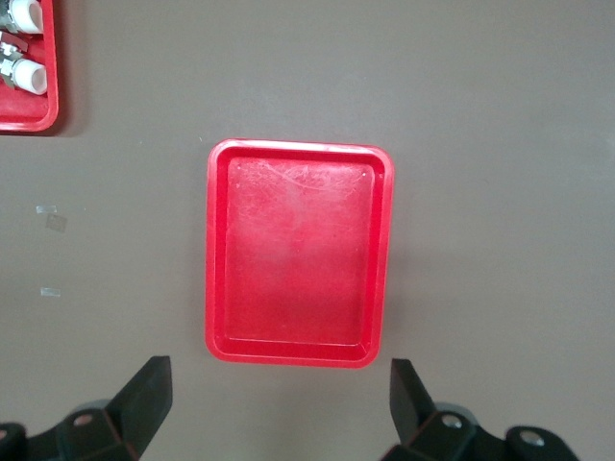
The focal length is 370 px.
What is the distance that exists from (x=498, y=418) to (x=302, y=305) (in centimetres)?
37.4

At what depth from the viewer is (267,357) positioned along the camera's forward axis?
1.845ft

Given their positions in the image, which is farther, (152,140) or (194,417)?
(194,417)

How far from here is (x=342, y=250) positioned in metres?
0.570

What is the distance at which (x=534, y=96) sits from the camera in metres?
0.540

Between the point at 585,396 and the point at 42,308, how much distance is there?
0.886 m

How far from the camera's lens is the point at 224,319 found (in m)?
0.583

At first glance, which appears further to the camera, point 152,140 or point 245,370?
point 245,370

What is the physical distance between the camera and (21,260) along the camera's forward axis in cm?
58.0

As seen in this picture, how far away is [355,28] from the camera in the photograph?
0.531 m

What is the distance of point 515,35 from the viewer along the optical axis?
52.9 cm

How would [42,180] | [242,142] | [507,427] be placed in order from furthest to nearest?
1. [507,427]
2. [42,180]
3. [242,142]

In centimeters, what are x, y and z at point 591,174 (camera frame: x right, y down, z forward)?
(42.3, -8.7, 55.3)

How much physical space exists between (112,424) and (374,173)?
49.2cm

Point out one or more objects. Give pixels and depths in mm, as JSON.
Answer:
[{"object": "red tray", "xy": [215, 251], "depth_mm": 545}]

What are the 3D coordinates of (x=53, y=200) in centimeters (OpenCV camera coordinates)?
(-39.5, -4.9, 56.7)

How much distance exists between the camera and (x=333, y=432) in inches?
24.04

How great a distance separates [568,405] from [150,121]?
2.618ft
